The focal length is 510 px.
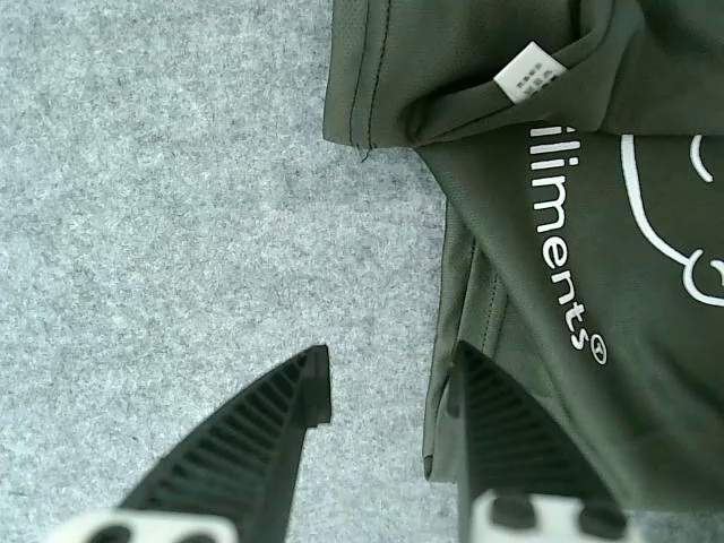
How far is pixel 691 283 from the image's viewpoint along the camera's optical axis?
0.20 metres

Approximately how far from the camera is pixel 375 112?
0.17 metres

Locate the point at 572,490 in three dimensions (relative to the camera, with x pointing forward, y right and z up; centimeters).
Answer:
(8.3, 3.4, -3.5)

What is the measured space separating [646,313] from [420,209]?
9.9 centimetres

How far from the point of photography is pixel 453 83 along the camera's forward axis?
0.528 ft

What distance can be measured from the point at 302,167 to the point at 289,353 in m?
0.08

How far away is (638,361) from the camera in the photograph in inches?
8.09

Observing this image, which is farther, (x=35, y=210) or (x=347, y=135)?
(x=35, y=210)

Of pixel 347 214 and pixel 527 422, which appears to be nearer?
pixel 527 422

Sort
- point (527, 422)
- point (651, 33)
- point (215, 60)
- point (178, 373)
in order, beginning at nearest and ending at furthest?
point (527, 422), point (651, 33), point (215, 60), point (178, 373)

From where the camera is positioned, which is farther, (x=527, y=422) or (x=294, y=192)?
(x=294, y=192)

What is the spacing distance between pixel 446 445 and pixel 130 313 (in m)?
0.15

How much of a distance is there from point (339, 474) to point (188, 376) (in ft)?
0.27

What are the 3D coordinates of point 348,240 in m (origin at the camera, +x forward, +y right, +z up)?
(0.208, -0.005, 0.013)

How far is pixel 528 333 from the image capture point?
213 mm

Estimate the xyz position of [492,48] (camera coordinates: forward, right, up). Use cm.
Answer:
(15.7, 4.1, 6.9)

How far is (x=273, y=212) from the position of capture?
0.676 feet

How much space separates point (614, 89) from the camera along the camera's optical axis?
0.17 metres

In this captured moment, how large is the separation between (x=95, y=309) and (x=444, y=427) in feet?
0.53

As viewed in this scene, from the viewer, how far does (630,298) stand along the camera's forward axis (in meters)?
0.20

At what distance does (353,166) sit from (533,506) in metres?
0.15

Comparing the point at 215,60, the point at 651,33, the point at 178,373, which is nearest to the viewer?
the point at 651,33

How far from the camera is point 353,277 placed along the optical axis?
0.21 meters
